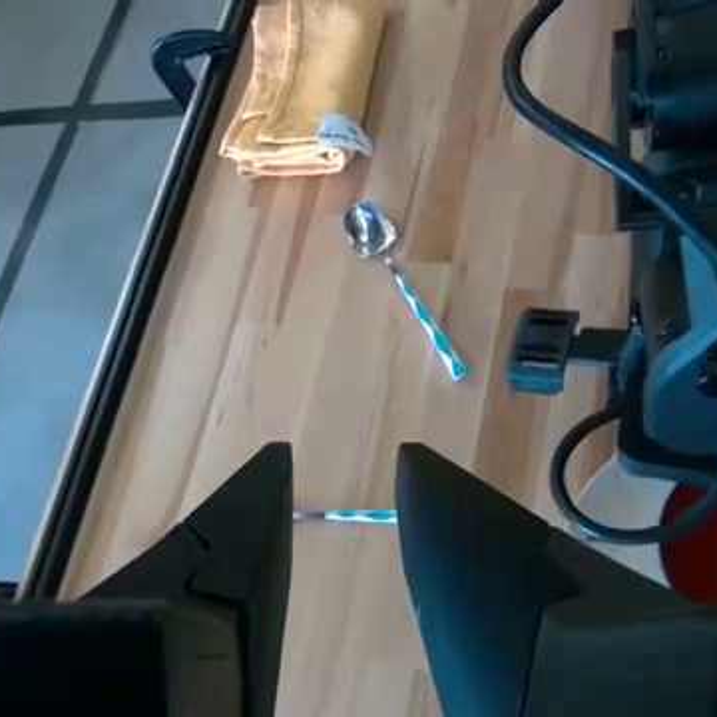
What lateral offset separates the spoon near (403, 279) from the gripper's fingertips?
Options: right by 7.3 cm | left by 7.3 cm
right by 7.3 cm
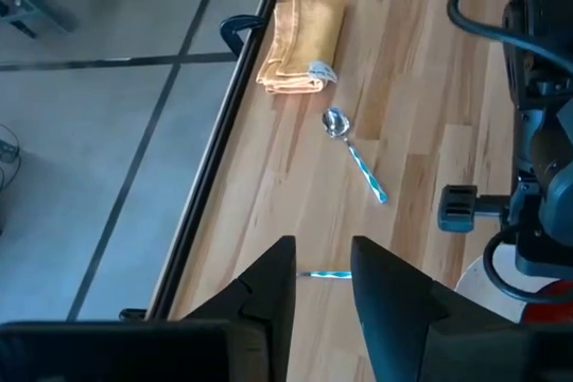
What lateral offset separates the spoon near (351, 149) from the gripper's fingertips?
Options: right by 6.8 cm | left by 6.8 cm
right by 6.8 cm
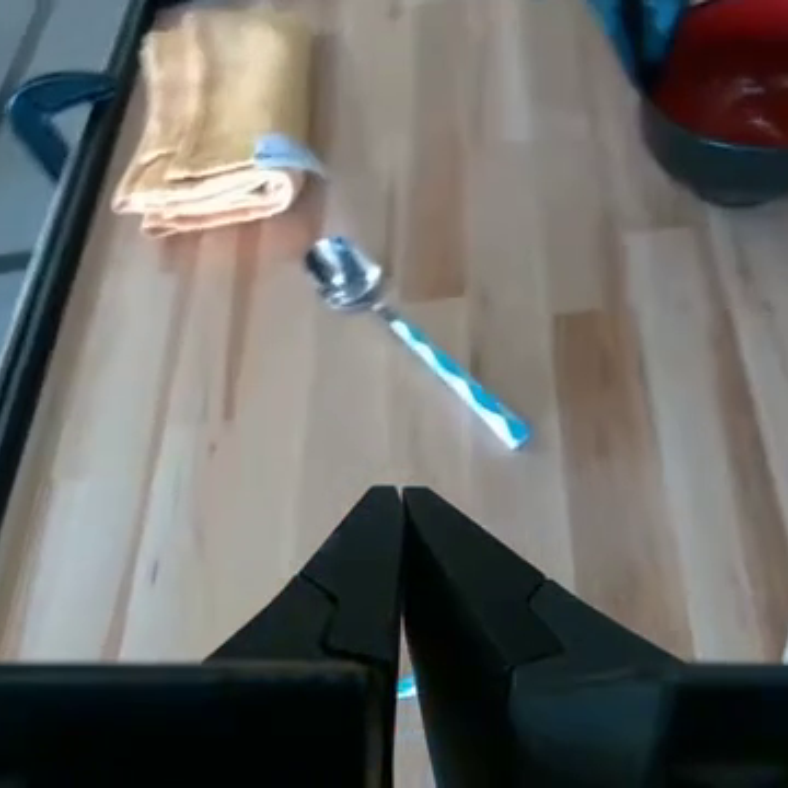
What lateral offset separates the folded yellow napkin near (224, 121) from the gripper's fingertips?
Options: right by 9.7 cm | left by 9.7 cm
left by 9.7 cm
